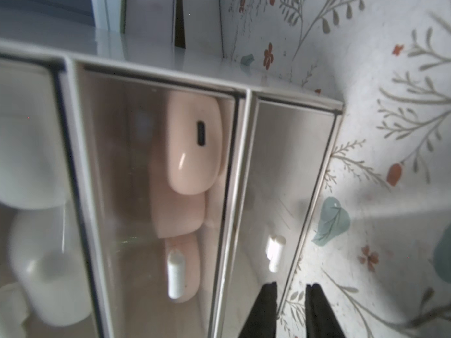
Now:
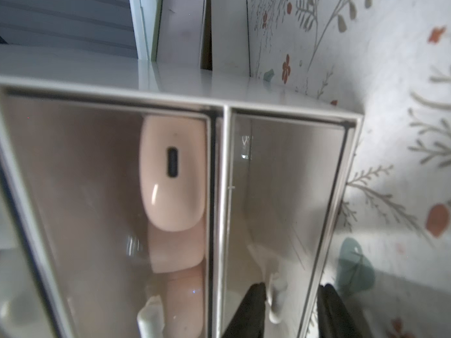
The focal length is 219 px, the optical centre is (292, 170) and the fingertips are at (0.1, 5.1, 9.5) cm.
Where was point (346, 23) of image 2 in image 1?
[329, 27]
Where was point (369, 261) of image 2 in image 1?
[345, 211]
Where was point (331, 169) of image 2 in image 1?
[322, 147]
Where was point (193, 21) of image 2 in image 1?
out of view
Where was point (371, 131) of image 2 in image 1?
[349, 115]
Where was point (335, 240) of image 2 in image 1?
[319, 201]
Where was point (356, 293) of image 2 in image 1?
[334, 237]
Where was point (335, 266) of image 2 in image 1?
[317, 221]
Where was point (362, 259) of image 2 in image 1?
[340, 211]
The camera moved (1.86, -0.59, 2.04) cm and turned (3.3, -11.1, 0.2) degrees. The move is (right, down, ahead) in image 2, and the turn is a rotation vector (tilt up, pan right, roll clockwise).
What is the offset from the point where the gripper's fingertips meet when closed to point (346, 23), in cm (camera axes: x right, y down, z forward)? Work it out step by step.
In image 1: (329, 27)
Lens distortion: small
Without the rotation = (329, 27) rotated by (-3.3, 11.1, -0.2) degrees = (372, 37)
Shift in x = 372 - 346 = 26 px
Pixels from centre = 372 - 292 = 80 px
Depth = (focal length · move right - pixels from centre · move ahead) / shift = (219 · 1.86 - 80 · 2.04) / 26 = (407.34 - 163.2) / 26 = 244.14 / 26 = 9.4 cm
Right of the camera ≈ 2.3 cm
Down from the camera ≈ -5.9 cm
Offset = (right, down, depth) - fingertips = (2.3, -5.9, 9.4) - (0.1, 5.1, 9.5) = (2.2, -11.0, -0.1) cm
Between the fingers? no
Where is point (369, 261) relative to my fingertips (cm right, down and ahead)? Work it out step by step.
In image 1: (345, 211)
Lens distortion: small, but non-square pixels can throw off triangulation
Estimated depth ≈ 7.9 cm
Right of the camera ≈ 2.8 cm
Down from the camera ≈ 3.1 cm
Offset = (right, down, depth) - fingertips = (2.8, 3.1, 7.9) - (0.1, 5.1, 9.5) = (2.7, -2.0, -1.6) cm
Between the fingers? no
